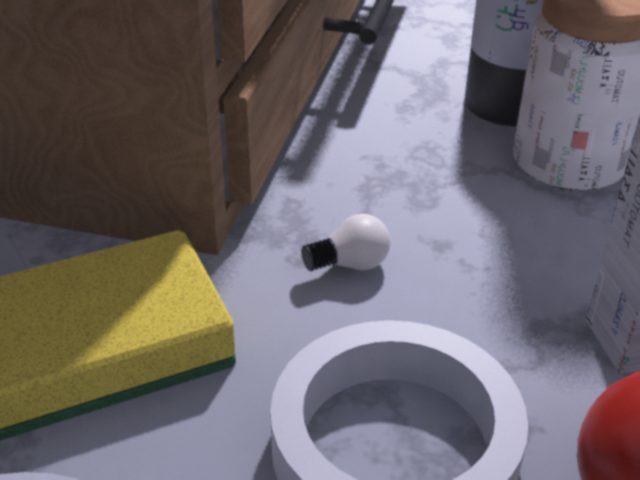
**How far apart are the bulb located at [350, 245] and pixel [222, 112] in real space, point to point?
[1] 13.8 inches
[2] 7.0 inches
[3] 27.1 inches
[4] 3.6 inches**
[4] 3.6 inches

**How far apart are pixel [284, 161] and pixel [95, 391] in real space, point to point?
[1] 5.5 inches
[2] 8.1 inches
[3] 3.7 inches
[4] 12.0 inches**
[2] 8.1 inches

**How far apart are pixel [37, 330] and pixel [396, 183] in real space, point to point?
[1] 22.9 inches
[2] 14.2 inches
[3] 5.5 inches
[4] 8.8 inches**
[4] 8.8 inches

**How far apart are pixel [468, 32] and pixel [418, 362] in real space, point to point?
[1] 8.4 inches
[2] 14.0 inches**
[2] 14.0 inches

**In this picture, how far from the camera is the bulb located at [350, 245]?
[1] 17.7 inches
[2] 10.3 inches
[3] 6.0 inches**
[1] 17.7 inches

